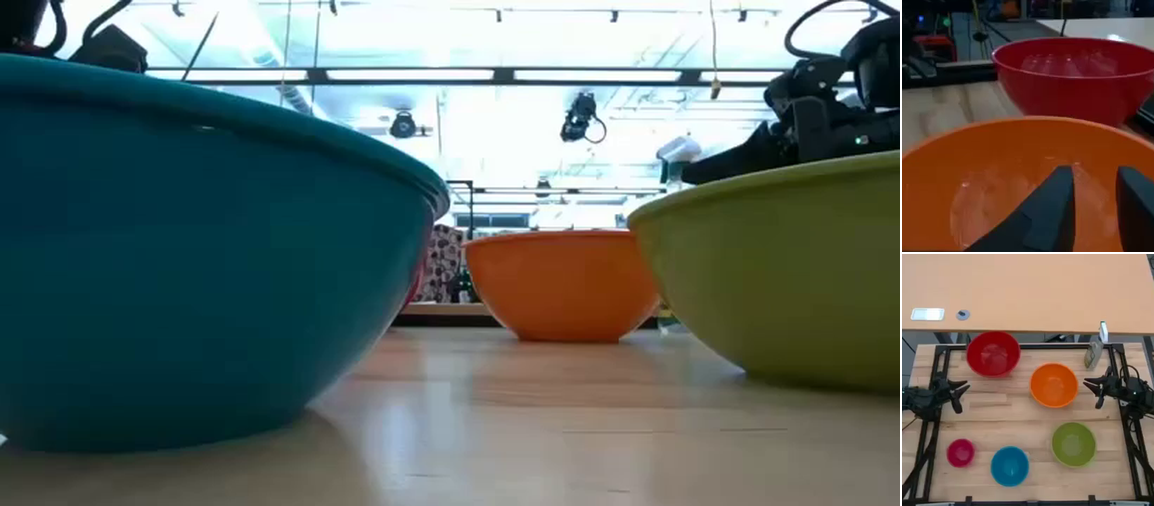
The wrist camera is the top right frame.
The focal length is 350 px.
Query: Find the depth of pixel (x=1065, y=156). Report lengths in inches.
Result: 13.2 in
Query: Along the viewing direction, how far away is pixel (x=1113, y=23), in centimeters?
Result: 128.2 cm
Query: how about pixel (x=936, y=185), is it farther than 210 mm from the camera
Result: yes
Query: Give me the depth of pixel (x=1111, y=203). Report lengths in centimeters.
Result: 29.5 cm
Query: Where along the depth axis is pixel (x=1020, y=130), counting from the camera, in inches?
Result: 13.2 in
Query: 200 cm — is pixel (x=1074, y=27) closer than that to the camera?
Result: yes
